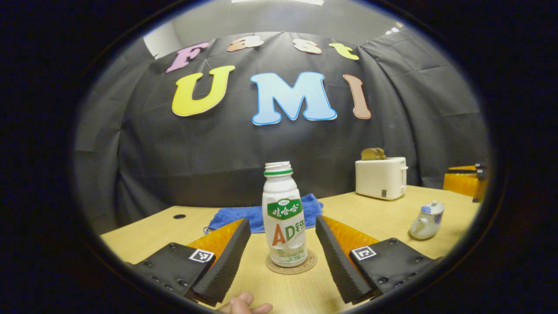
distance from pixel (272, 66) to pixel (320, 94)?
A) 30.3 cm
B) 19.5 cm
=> A
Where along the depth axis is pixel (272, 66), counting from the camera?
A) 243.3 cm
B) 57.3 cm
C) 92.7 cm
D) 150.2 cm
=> B
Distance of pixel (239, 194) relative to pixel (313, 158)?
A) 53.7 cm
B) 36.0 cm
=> B
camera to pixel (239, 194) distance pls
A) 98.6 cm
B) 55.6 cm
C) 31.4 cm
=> B
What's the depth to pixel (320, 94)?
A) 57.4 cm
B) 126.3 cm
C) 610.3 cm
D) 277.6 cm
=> A
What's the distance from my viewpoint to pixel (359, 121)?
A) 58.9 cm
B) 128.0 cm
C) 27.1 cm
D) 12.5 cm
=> A
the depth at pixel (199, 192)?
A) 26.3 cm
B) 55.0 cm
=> B
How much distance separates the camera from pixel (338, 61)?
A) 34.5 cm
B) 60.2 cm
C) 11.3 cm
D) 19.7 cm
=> B
